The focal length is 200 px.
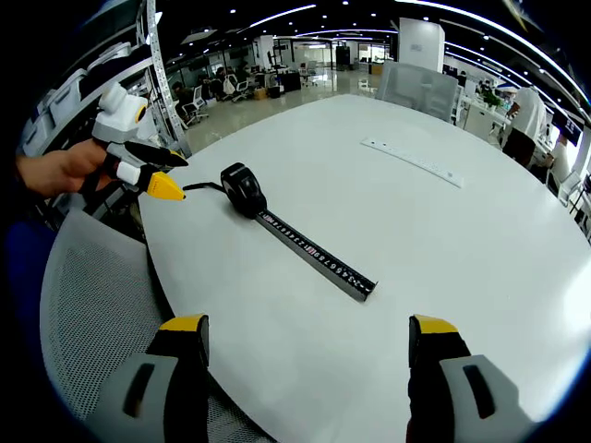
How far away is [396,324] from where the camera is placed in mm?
204

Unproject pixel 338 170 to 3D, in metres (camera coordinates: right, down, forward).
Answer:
(0.078, -0.125, 0.417)

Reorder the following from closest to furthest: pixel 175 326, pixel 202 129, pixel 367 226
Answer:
pixel 175 326 < pixel 367 226 < pixel 202 129

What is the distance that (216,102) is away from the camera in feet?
15.153

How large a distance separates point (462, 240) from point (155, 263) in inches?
22.43

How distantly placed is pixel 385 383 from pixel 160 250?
430mm

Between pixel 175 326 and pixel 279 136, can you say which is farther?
pixel 279 136

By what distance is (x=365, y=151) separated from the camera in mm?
464

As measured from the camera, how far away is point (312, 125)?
612mm

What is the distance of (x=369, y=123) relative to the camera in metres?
0.605

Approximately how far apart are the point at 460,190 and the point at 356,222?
0.297m

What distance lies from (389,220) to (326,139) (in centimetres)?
32.9

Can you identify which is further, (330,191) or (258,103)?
(258,103)

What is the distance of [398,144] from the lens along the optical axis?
493mm

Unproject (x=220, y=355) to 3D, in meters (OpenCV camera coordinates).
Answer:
(-0.105, 0.164, 0.193)

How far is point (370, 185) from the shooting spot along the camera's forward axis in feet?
1.231

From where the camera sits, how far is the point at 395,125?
1.964 ft

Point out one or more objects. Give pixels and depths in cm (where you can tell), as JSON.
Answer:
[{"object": "grey mesh chair", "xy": [92, 314]}, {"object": "case", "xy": [242, 186], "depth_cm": 30.0}]
